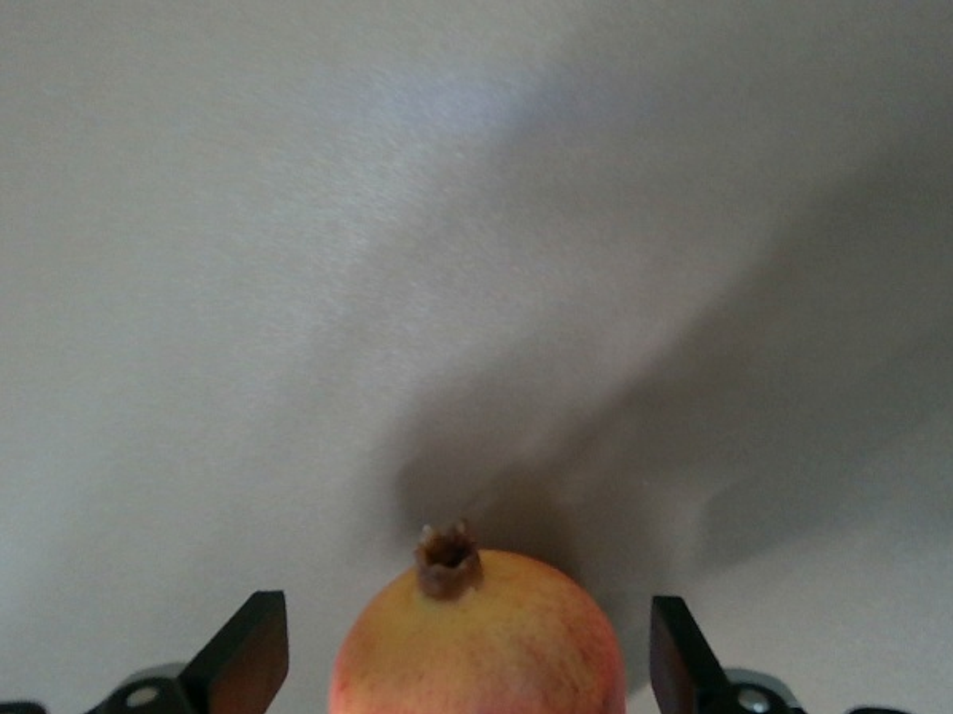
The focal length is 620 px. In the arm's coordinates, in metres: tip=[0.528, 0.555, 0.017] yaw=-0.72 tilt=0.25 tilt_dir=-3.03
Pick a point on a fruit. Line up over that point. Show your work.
Fruit: pixel (483, 660)
Going straight down, the gripper lands at: (473, 609)
Gap right in the picture ≈ 0.009 m
Gap up in the picture ≈ 0.012 m (as if seen from straight overhead; perspective puts the point's pixel below the landing spot)
Picture right, in the arm's axes = (cos(yaw), sin(yaw)) = (cos(-0.72), sin(-0.72)) = (0.752, -0.659)
Picture up, in the arm's axes = (-sin(yaw), cos(yaw)) = (0.659, 0.752)
Move = gap right * picture right + gap up * picture up = 0.009 * (0.752, -0.659) + 0.012 * (0.659, 0.752) = (0.015, 0.003) m
Target = tip + move = (0.528, 0.555) + (0.015, 0.003) = (0.543, 0.558) m
Length of the move = sqrt(0.015^2 + 0.003^2) = 0.015 m
Lined up before the move (within 0.02 m)? 0.015 < 0.02, so yes
